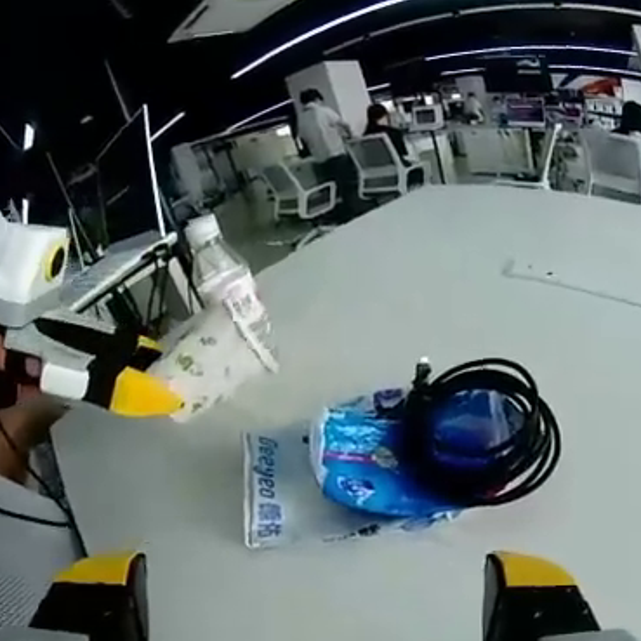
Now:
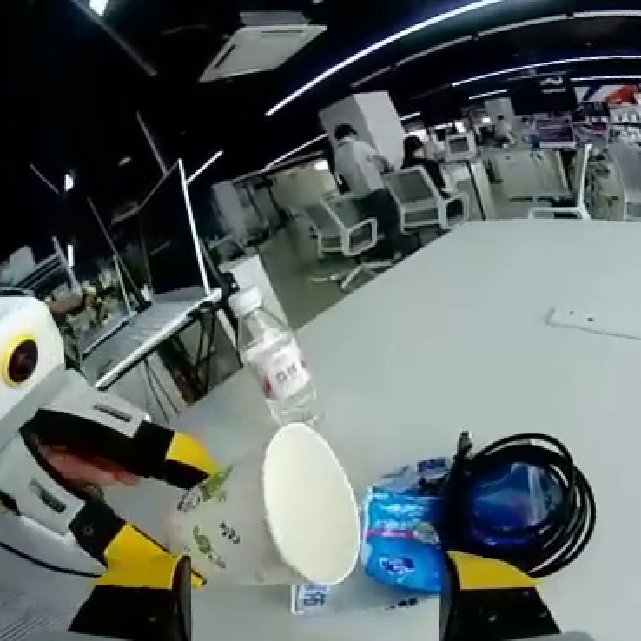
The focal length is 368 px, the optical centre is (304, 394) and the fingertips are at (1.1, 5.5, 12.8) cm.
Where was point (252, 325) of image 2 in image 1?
[209, 257]
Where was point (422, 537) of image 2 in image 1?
[381, 462]
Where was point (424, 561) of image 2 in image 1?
[384, 485]
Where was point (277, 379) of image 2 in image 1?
[231, 308]
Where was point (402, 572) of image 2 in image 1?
[361, 493]
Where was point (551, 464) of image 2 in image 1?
[515, 392]
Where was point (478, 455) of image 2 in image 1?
[437, 380]
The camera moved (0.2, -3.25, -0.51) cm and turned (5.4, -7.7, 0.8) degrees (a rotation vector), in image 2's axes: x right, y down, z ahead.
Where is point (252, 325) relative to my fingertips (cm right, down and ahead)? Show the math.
In image 1: (209, 257)
Lens distortion: too large to triangulate
Estimated depth: about 35.3 cm
Right of the camera = (x - centre x) * depth / focal length = (252 - 304) * 35.3 / 368 = -5.0 cm
Down from the camera = (y - centre y) * depth / focal length = (325 - 394) * 35.3 / 368 = -6.6 cm
From the fingertips = (right, down, depth) - fingertips = (-5.0, -6.6, 35.3) - (1.1, 5.5, 12.8) = (-6.1, -12.1, 22.5) cm
Between the fingers? no
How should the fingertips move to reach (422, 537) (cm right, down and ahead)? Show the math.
In image 1: (381, 462)
Lens distortion: too large to triangulate
Estimated depth: about 22.7 cm
Right of the camera: about 8.0 cm
Down from the camera: about 9.7 cm
From the fingertips = (right, down, depth) - fingertips = (8.0, 9.7, 22.7) - (1.1, 5.5, 12.8) = (6.9, 4.2, 9.9) cm
Between the fingers? no
